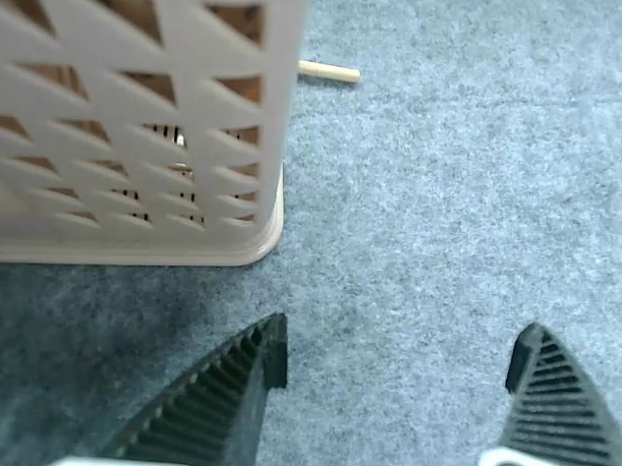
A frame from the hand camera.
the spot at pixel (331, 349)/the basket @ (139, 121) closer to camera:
The basket @ (139, 121)
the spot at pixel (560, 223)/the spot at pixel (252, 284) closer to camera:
The spot at pixel (252, 284)
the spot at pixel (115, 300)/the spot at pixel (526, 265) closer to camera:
The spot at pixel (115, 300)
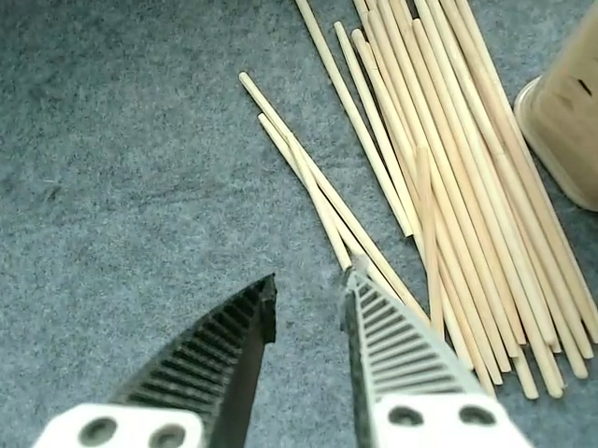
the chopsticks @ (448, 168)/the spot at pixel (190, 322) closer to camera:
The chopsticks @ (448, 168)
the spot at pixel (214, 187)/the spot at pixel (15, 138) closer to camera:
The spot at pixel (214, 187)
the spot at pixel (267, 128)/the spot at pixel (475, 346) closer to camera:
The spot at pixel (475, 346)
